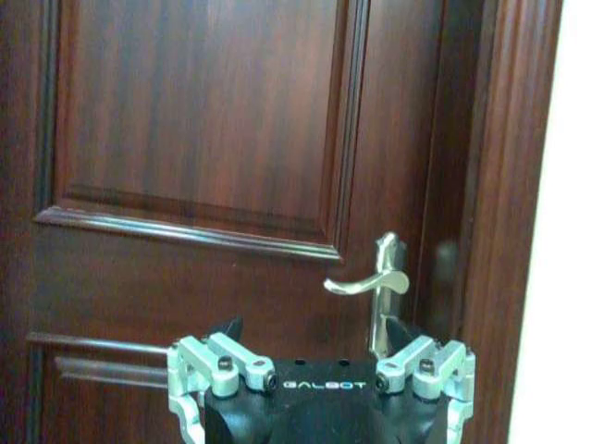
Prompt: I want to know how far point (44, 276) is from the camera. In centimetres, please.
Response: 42.7

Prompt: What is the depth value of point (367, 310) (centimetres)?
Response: 45.4

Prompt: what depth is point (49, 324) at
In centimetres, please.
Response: 43.0

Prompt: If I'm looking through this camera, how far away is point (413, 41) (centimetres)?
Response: 44.3

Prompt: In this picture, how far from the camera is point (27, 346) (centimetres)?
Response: 42.9

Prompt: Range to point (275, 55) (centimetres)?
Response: 43.5

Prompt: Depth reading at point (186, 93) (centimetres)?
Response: 43.1

